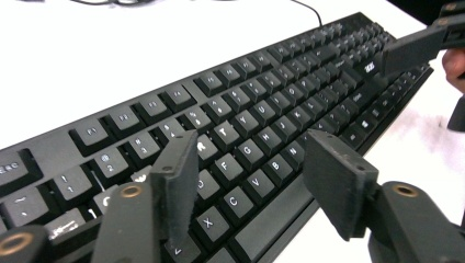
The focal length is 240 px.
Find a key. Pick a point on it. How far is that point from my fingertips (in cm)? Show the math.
Where the fingertips would meet: pixel (252, 147), depth ≈ 11.4 cm
Key: pixel (20, 172), depth ≈ 11.0 cm
Ahead = object depth - fingertip depth = 11.0 - 11.4 = -0.4 cm
Right of the fingertips ≈ -10.9 cm
Down from the fingertips ≈ 1.2 cm
Total distance = √(ahead² + right² + down²) = √((-0.4)² + (-10.9)² + 1.2²) = 11.0 cm
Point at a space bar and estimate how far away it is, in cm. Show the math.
Pixel: (256, 238)
Edge pixels: (263, 210), (283, 230)
Apparent span = √((283 - 263)² + (230 - 210)²) = 28 px
Actual span ≈ 1.6 cm
Distance from the camera = focal length × actual span / apparent span = 240 × 1.6 / 28 = 13.7 cm
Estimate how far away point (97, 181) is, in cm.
12.1
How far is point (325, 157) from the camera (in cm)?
8.7
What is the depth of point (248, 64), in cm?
19.7
